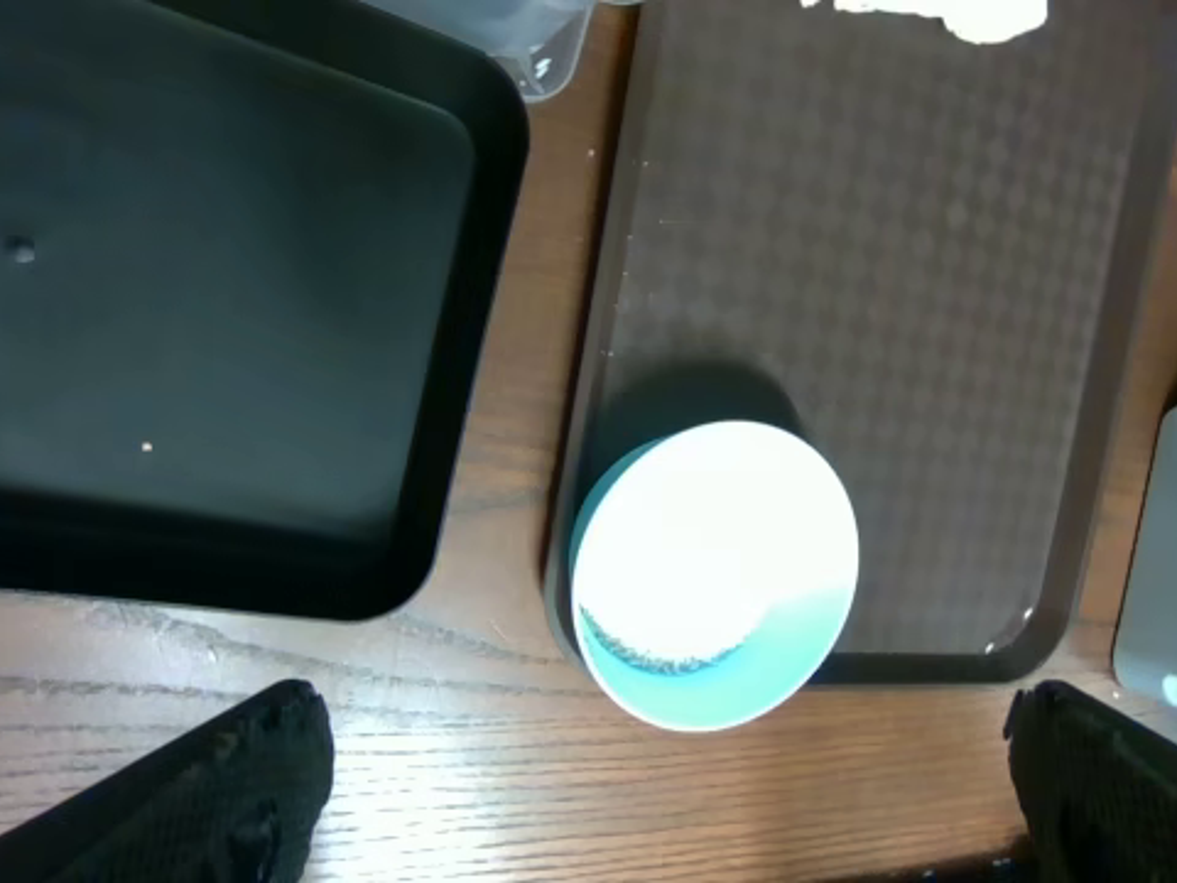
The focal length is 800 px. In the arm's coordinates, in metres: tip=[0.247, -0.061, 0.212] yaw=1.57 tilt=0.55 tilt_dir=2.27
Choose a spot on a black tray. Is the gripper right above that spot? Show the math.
Black tray: at (202, 180)
Going straight down, the gripper lands at: (415, 472)
Gap right in the image ~ -0.063 m
Gap up in the image ~ 0.098 m
Image right, in the arm's axes = (cos(yaw), sin(yaw)) = (cos(1.57), sin(1.57)) = (0.001, 1.000)
Image up, in the arm's axes = (-sin(yaw), cos(yaw)) = (-1.000, 0.001)
Move = gap right * image right + gap up * image up = -0.063 * (0.001, 1.000) + 0.098 * (-1.000, 0.001) = (-0.098, -0.063) m
Target = tip + move = (0.247, -0.061) + (-0.098, -0.063) = (0.149, -0.124) m
Length of the move = sqrt((-0.098)**2 + (-0.063)**2) = 0.117 m
Lined up (within 0.02 m)? 0.117 >= 0.02, so no
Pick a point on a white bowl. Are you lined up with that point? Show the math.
White bowl: at (714, 543)
Going straight down, the gripper lands at: (415, 472)
Gap right in the image ~ 0.119 m
Gap up in the image ~ -0.035 m
Image right, in the arm's axes = (cos(yaw), sin(yaw)) = (cos(1.57), sin(1.57)) = (0.001, 1.000)
Image up, in the arm's axes = (-sin(yaw), cos(yaw)) = (-1.000, 0.001)
Move = gap right * image right + gap up * image up = 0.119 * (0.001, 1.000) + (-0.035) * (-1.000, 0.001) = (0.035, 0.119) m
Target = tip + move = (0.247, -0.061) + (0.035, 0.119) = (0.282, 0.058) m
Length of the move = sqrt(0.035**2 + 0.119**2) = 0.124 m
Lined up (within 0.02 m)? 0.124 >= 0.02, so no
